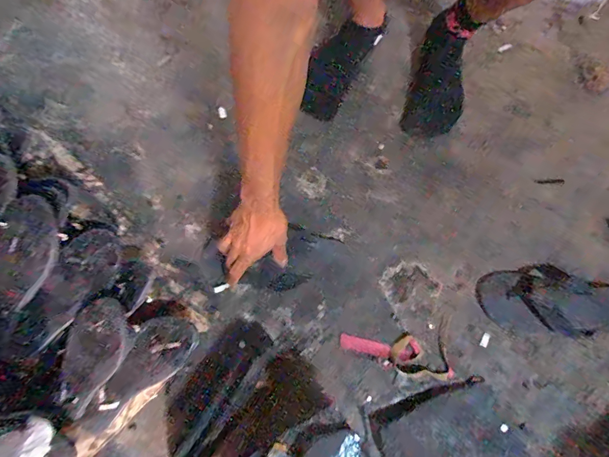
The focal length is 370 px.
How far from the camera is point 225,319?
67.3 centimetres

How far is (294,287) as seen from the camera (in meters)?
0.69

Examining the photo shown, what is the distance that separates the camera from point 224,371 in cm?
63.6

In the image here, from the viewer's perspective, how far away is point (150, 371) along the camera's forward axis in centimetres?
61.3

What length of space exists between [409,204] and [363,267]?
151mm

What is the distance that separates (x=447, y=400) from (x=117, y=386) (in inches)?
22.06

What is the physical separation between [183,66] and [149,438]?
690mm

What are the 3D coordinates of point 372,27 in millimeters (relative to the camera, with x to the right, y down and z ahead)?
(126, -375, 701)

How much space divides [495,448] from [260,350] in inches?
17.37

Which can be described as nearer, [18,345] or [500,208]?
[18,345]

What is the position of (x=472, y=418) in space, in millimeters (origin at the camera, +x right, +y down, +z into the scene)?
(295, 335, 661)

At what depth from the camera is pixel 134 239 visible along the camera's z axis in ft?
2.21

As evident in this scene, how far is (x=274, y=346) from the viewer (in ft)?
2.16

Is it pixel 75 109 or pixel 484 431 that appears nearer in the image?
pixel 484 431

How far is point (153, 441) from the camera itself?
63.5 centimetres

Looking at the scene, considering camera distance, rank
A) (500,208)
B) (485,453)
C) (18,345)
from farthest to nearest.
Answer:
(500,208), (485,453), (18,345)

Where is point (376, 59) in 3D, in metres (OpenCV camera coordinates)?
(0.136, -0.321, 0.712)

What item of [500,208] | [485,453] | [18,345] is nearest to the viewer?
[18,345]

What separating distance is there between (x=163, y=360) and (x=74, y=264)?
0.21m

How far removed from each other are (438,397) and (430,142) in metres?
0.47

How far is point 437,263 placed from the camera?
694 millimetres

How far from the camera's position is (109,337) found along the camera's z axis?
23.95 inches

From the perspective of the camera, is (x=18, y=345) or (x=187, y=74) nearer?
(x=18, y=345)
